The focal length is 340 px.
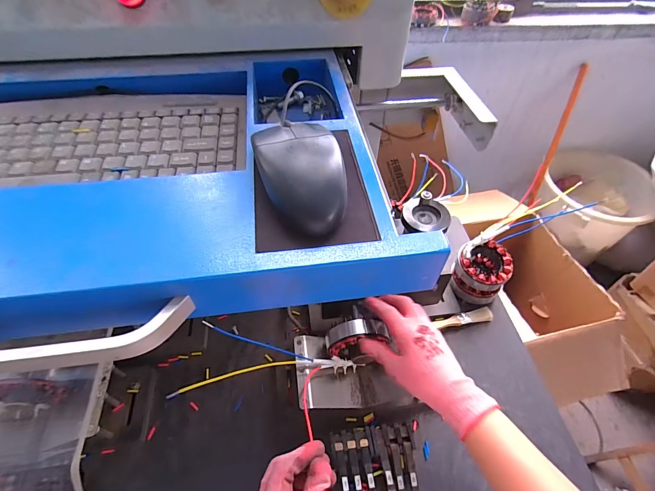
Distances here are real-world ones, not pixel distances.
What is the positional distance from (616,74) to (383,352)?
1.424 m

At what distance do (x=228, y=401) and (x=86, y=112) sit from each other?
404 millimetres

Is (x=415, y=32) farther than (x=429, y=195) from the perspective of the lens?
Yes

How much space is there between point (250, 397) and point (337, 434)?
138mm

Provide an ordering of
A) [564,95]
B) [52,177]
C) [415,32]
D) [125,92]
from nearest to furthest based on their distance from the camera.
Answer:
[52,177], [125,92], [415,32], [564,95]

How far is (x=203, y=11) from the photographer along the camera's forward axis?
0.360 metres

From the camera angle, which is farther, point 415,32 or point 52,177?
point 415,32

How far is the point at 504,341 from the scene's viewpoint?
561 millimetres

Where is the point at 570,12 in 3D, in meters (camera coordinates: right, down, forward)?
(0.768, -0.736, 1.081)

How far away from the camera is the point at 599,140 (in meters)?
1.370

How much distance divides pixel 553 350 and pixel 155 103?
1031 millimetres

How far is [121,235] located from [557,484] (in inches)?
16.01

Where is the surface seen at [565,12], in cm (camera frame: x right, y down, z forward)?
(75.3, -73.8, 108.1)

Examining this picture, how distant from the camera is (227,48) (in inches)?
14.80

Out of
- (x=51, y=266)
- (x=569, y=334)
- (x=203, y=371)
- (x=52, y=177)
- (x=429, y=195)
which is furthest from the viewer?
(x=569, y=334)

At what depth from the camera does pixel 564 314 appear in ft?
3.493

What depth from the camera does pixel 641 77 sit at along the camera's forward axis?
1187mm

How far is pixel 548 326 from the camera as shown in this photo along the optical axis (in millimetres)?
1122

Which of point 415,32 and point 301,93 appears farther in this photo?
point 415,32

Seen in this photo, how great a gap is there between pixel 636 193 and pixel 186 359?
1.593 meters

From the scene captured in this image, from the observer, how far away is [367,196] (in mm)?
249

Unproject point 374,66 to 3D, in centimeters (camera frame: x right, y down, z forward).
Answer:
(5.8, -21.9, 41.9)

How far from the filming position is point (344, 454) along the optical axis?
1.424ft
